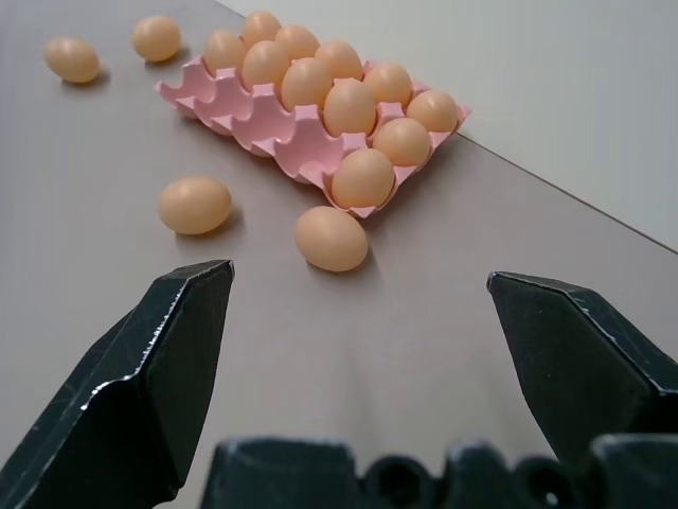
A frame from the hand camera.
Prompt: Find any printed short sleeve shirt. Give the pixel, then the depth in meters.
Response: Can't see any printed short sleeve shirt.

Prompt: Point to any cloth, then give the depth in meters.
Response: Not visible.

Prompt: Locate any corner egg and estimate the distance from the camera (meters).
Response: (332, 237), 0.25 m

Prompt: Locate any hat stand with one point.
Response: No hat stand in this image.

